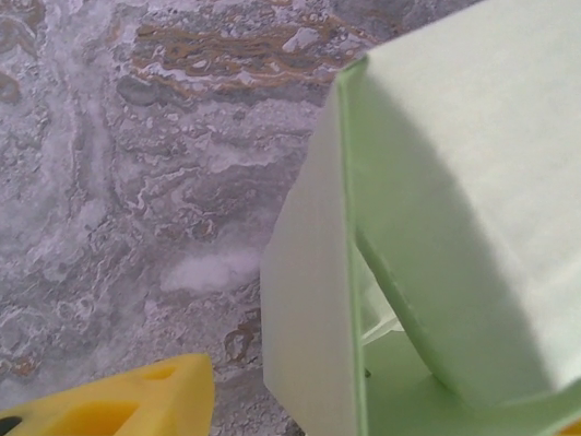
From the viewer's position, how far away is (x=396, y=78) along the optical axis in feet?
0.163

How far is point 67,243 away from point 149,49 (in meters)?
0.077

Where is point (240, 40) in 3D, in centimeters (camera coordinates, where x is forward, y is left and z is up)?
(16.9, 1.9, 6.9)

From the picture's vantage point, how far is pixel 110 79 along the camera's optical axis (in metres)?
0.158

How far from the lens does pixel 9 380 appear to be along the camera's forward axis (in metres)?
0.130

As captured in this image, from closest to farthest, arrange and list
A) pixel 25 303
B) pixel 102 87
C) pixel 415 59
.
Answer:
pixel 415 59 < pixel 25 303 < pixel 102 87

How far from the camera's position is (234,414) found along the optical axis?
0.133 m

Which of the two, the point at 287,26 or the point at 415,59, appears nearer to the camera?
the point at 415,59

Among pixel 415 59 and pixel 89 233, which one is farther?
pixel 89 233

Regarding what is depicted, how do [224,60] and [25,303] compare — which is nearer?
[25,303]

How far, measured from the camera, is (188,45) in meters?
0.165

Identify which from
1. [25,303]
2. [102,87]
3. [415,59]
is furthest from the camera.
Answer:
[102,87]

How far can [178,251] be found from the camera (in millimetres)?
145

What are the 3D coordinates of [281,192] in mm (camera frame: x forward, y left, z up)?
(154, 3, 9)

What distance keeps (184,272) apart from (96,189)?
4.1 cm

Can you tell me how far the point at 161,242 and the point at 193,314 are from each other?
2.6 centimetres

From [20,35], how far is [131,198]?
7.5 centimetres

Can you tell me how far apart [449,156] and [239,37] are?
0.143 metres

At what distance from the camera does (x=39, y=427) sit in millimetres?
64

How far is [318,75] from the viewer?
16.8cm

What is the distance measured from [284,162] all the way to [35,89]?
0.299 feet

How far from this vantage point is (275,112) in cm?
16.2

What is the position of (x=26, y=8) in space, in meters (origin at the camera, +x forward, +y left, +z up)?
(0.162, 0.098, 0.078)
